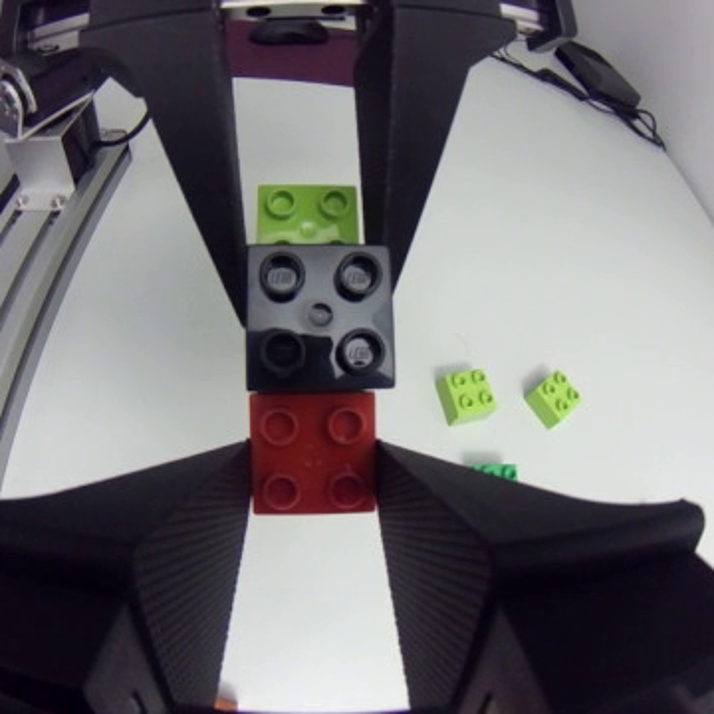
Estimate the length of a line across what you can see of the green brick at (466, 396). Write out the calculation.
Physical size ≈ 3.4 cm
Edges: (459, 372), (473, 420)
Apparent size = √((473 - 459)² + (420 - 372)²) = 50 px
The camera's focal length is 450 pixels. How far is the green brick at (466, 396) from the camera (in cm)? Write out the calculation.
Depth = focal length · physical size / apparent size = 450 · 3.4 / 50 = 30.6 cm
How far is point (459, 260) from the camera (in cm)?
38.3
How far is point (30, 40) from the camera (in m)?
0.084
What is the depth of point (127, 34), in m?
0.073
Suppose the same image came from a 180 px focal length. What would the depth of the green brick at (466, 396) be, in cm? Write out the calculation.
Depth = focal length · physical size / apparent size = 180 · 3.4 / 50 = 12.2 cm
